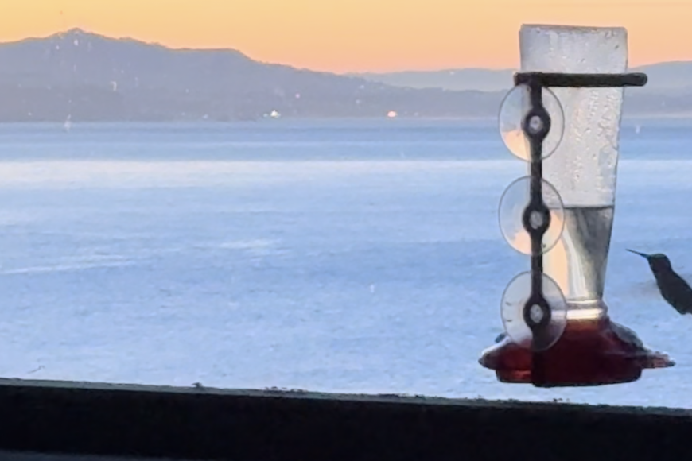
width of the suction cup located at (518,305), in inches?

2.0 inches.

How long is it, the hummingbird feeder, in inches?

9.2 inches.

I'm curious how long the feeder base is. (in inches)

4.7 inches.

